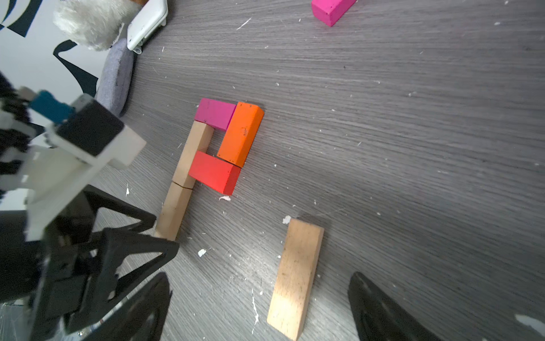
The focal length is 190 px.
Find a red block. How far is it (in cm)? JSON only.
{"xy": [211, 171], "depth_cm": 20.5}
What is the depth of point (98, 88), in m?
0.379
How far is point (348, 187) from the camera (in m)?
0.148
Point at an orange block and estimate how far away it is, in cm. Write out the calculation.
Pixel: (245, 123)
Edges: (227, 128), (253, 138)
Apparent size = √((253 - 227)² + (138 - 128)²) = 28 px
Actual size ≈ 3.1 cm
Distance = focal length × actual size / apparent size = 190 × 3.1 / 28 = 21.0 cm
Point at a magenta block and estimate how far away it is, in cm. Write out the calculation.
Pixel: (214, 111)
Edges: (210, 125), (219, 101)
Apparent size = √((219 - 210)² + (125 - 101)²) = 26 px
Actual size ≈ 2.9 cm
Distance = focal length × actual size / apparent size = 190 × 2.9 / 26 = 21.2 cm
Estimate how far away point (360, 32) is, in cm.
16.9
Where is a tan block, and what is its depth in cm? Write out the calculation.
Pixel: (286, 316)
Edges: (277, 276), (312, 284)
Apparent size = √((312 - 277)² + (284 - 276)²) = 36 px
Actual size ≈ 2.6 cm
Distance = focal length × actual size / apparent size = 190 × 2.6 / 36 = 13.7 cm
